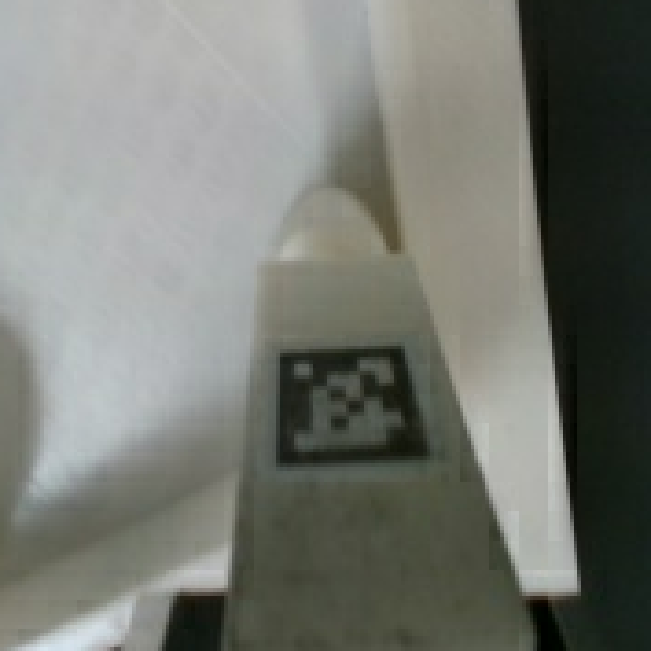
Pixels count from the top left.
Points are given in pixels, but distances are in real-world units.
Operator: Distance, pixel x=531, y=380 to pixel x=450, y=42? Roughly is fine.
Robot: 44 millimetres
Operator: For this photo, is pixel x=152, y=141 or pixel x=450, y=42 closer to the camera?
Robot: Pixel x=450, y=42
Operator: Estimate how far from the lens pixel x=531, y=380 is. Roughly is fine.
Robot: 125 millimetres
